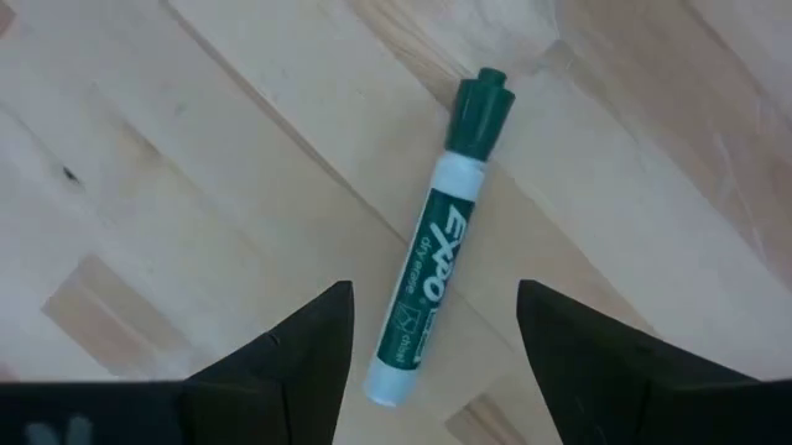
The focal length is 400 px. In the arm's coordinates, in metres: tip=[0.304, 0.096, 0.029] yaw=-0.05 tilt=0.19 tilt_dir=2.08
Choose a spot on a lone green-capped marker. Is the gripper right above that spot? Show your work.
Lone green-capped marker: pixel (439, 278)
Going straight down, the gripper lands at: (436, 262)
Gap right in the picture ≈ 0.001 m
Gap up in the picture ≈ -0.007 m
Picture right, in the arm's axes = (cos(yaw), sin(yaw)) = (cos(-0.05), sin(-0.05)) = (0.999, -0.050)
Picture up, in the arm's axes = (-sin(yaw), cos(yaw)) = (0.050, 0.999)
Move = gap right × picture right + gap up × picture up = 0.001 × (0.999, -0.050) + (-0.007) × (0.050, 0.999) = (0.001, -0.007) m
Goal = tip + move = (0.304, 0.096) + (0.001, -0.007) = (0.305, 0.089) m
Length of the move = √(0.001² + (-0.007)²) = 0.007 m
Lined up (within 0.02 m)? 0.007 < 0.02, so yes
